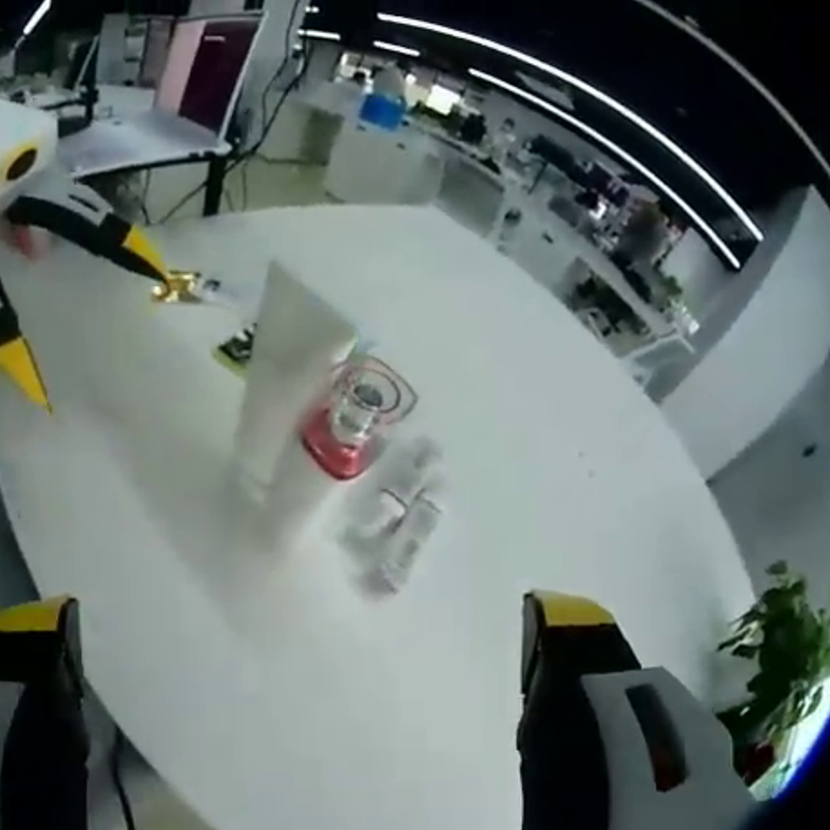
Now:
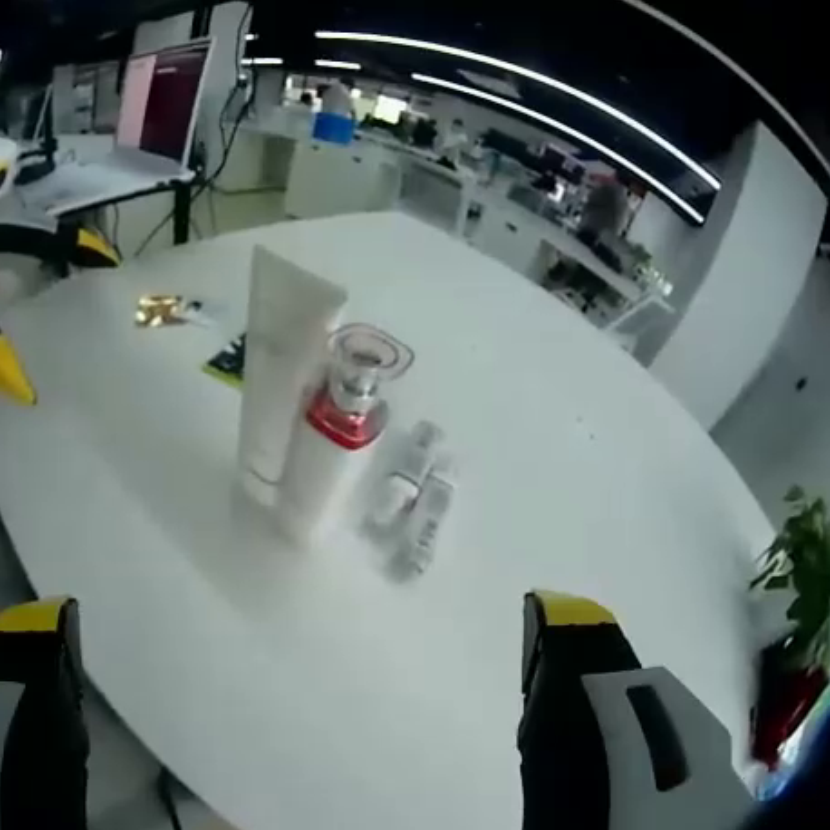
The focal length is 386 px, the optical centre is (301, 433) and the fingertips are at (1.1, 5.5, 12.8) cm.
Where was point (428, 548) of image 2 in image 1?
[405, 570]
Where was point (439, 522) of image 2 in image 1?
[421, 544]
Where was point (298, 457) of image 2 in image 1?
[289, 472]
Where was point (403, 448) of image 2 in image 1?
[396, 467]
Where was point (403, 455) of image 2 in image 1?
[395, 474]
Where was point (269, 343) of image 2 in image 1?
[274, 359]
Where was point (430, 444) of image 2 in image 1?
[425, 464]
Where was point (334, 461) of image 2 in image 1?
[322, 485]
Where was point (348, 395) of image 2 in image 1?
[345, 429]
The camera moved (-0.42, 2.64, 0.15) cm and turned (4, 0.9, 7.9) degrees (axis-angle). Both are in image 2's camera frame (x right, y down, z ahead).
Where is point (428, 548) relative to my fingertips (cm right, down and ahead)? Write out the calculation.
In image 1: (405, 570)
Lens distortion: small
Without the rotation = (405, 570) rotated by (-4, -0.9, -7.9) degrees = (421, 585)
Disparity in y = 585 - 548 = 37 px
Pixels from centre = 585 - 433 = 152 px
Depth = (focal length * move down - pixels from centre * move ahead) / disparity = (386 * 2.64 - 152 * 0.15) / 37 = (1019.04 - 22.8) / 37 = 996.24 / 37 = 26.9 cm
Right of the camera: about 9.5 cm
Down from the camera: about 8.6 cm
From the fingertips = (right, down, depth) - fingertips = (9.5, 8.6, 26.9) - (1.1, 5.5, 12.8) = (8.4, 3.1, 14.1) cm
Would closing now pinch that exact spot? no
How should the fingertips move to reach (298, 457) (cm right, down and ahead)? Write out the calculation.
In image 1: (289, 472)
Lens distortion: small
Without the rotation = (289, 472) rotated by (-4, -0.9, -7.9) degrees = (290, 501)
Disparity in y = 501 - 457 = 44 px
Pixels from centre = 501 - 433 = 68 px
Depth = (focal length * move down - pixels from centre * move ahead) / disparity = (386 * 2.64 - 68 * 0.15) / 44 = (1019.04 - 10.2) / 44 = 1008.84 / 44 = 22.9 cm
Right of the camera = (x - centre x) * depth / focal length = (298 - 301) * 22.9 / 386 = -0.2 cm
Down from the camera = (y - centre y) * depth / focal length = (457 - 433) * 22.9 / 386 = 1.4 cm
From the fingertips = (right, down, depth) - fingertips = (-0.2, 1.4, 22.9) - (1.1, 5.5, 12.8) = (-1.3, -4.1, 10.1) cm
Would closing now pinch that exact spot? no
